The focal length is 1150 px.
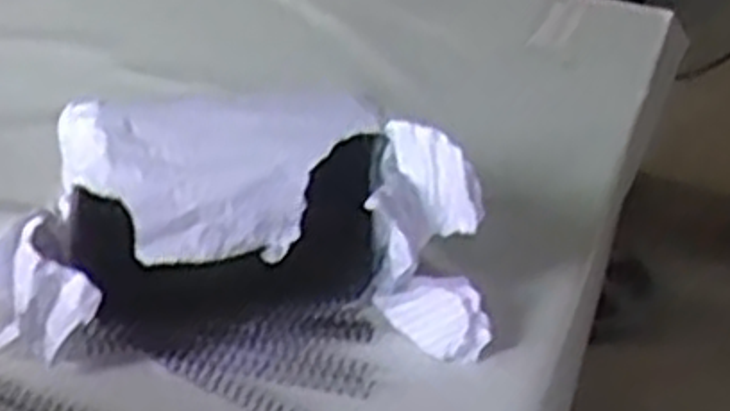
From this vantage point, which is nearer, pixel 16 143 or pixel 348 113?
pixel 348 113

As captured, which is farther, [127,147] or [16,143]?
[16,143]

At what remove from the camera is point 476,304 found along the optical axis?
65.1cm

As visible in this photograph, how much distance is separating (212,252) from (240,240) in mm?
16

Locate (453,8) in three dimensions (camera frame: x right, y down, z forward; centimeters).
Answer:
(8.2, -18.3, 108.0)

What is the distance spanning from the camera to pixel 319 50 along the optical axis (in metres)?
0.986

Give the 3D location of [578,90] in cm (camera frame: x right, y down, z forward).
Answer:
(20.1, -10.8, 109.9)

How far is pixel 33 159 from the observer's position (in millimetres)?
747

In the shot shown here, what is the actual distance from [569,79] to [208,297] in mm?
534

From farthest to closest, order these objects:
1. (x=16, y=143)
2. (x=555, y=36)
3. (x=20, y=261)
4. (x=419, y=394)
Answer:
(x=555, y=36)
(x=16, y=143)
(x=419, y=394)
(x=20, y=261)

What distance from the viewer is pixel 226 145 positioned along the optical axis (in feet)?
2.012

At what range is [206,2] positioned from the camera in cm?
106.8

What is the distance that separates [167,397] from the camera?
59.5 cm

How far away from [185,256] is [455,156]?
0.153 m

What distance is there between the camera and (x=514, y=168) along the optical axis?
123.4 centimetres

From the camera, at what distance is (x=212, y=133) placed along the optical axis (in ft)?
2.020

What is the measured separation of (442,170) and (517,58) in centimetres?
49.2

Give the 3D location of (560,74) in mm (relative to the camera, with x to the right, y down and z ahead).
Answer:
(177, -119, 1057)

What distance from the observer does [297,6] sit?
38.81 inches

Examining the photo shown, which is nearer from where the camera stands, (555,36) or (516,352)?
(516,352)

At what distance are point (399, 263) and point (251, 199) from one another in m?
0.092

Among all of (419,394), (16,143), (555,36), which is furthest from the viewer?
(555,36)

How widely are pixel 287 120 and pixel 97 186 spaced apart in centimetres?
11.2
